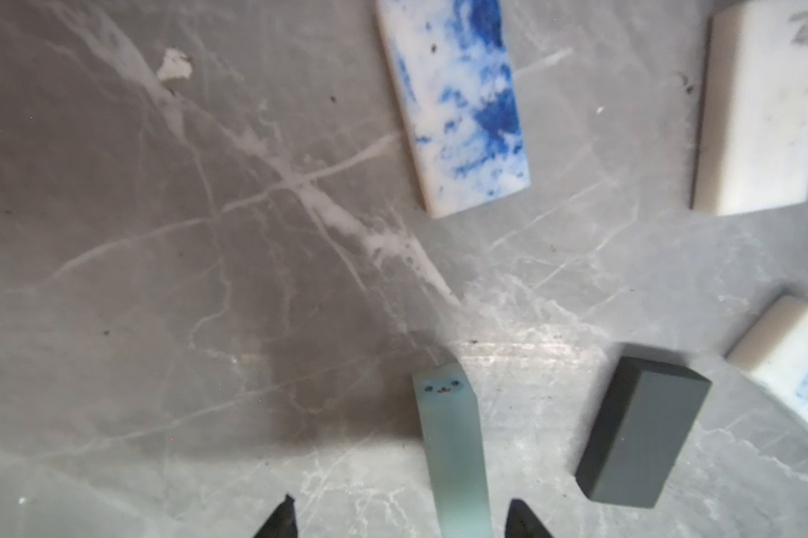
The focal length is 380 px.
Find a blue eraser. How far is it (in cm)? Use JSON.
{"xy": [440, 17], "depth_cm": 7.6}
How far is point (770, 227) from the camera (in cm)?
10.7
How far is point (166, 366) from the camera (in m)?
0.104
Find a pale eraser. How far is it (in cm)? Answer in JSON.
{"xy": [772, 52], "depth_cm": 8.4}
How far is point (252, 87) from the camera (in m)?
0.086
